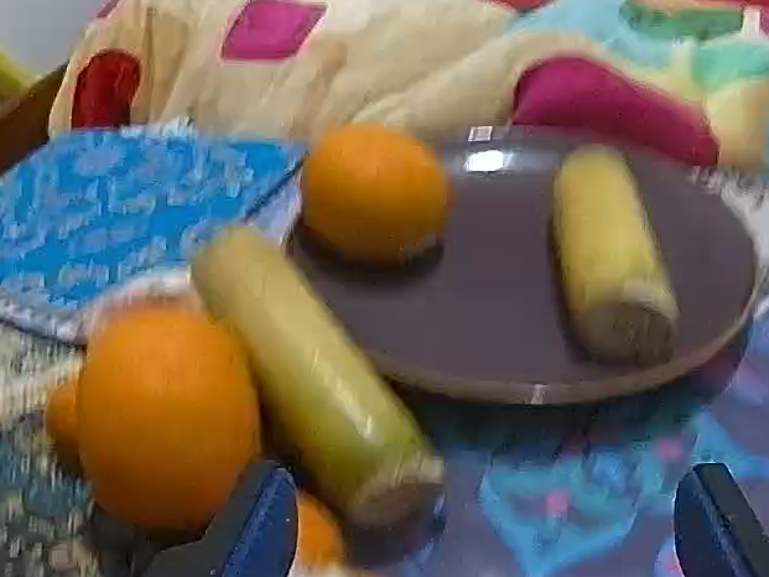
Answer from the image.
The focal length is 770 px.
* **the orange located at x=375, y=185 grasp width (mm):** 60
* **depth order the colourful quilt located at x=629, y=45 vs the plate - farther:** colourful quilt
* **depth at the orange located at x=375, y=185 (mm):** 296
